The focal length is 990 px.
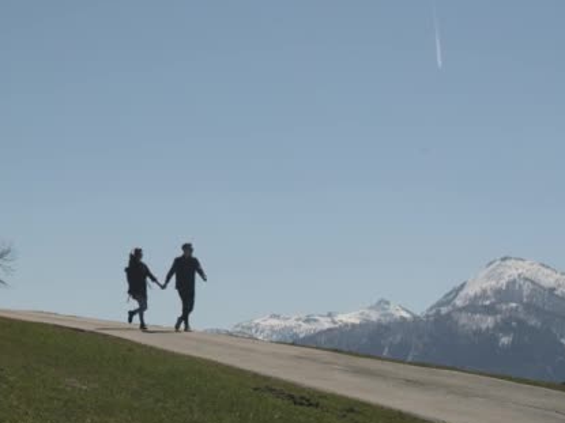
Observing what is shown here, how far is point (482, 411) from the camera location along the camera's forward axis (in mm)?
23748

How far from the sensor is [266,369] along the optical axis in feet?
91.4

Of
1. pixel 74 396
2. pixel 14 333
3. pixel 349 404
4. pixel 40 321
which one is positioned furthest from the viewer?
pixel 40 321

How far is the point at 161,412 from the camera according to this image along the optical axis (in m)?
19.2

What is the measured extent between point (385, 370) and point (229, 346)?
5.84m

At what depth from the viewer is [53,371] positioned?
70.6 ft

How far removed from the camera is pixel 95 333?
98.2 feet

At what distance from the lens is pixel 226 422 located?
19492 mm

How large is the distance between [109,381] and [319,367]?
943cm

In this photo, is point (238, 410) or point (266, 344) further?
point (266, 344)

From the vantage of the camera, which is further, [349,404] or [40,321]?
[40,321]

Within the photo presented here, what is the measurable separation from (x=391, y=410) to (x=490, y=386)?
6.95 meters

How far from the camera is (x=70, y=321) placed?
3577 centimetres

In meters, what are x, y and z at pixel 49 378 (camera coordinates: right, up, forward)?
(-4.76, -3.43, 20.52)

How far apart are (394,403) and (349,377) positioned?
13.8 ft

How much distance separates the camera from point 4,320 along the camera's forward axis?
29314 millimetres

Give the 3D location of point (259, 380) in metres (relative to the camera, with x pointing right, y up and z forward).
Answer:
(-0.58, -4.23, 24.95)

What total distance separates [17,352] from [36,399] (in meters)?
5.82

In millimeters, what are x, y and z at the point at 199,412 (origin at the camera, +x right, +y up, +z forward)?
(-1661, -4035, 19965)

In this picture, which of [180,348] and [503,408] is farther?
[180,348]

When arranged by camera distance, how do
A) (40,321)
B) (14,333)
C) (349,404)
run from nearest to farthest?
1. (349,404)
2. (14,333)
3. (40,321)

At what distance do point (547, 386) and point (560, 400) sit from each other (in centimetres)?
319

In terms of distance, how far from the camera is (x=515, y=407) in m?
24.7
